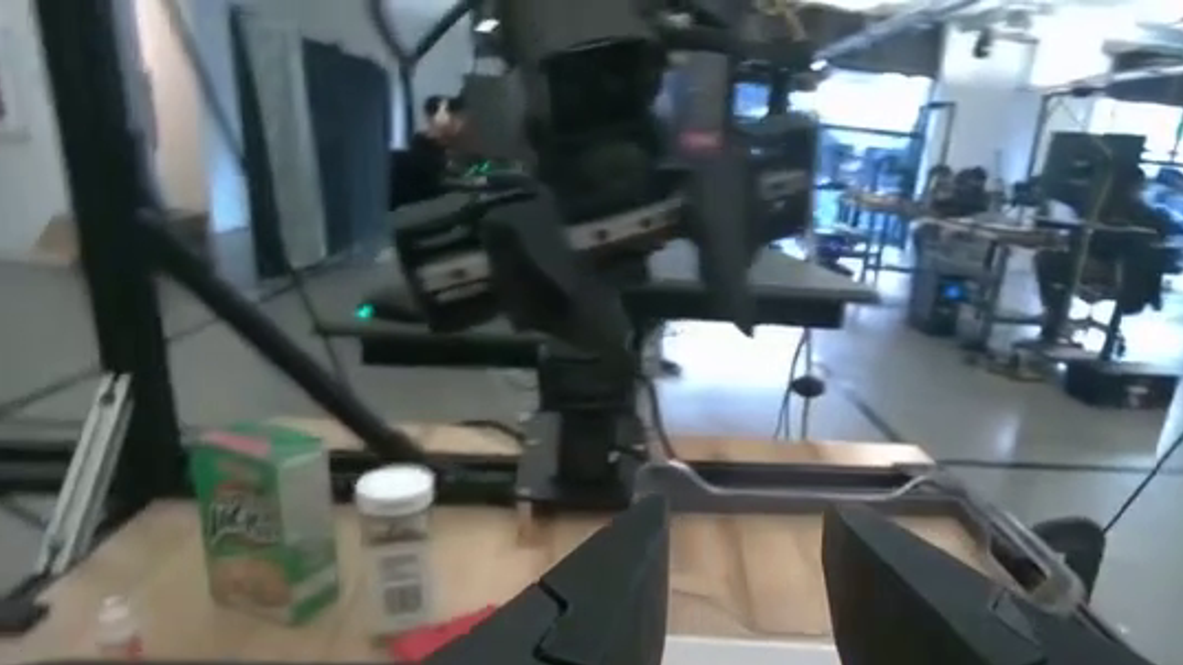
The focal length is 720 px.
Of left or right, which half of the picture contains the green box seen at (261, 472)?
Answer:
left
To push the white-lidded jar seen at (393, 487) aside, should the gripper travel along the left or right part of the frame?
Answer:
left
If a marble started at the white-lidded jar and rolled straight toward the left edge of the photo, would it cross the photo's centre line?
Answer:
no
